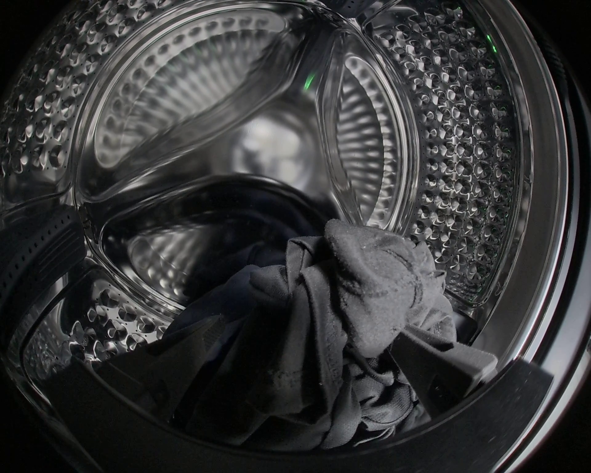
In this photo, of the point at 176,257 and the point at 174,199, the more distant one is the point at 176,257.
The direct distance between the point at 189,300 and the point at 174,199 works out to 145 mm.
Measured from the camera, the point at 201,269 is 182 mm away.
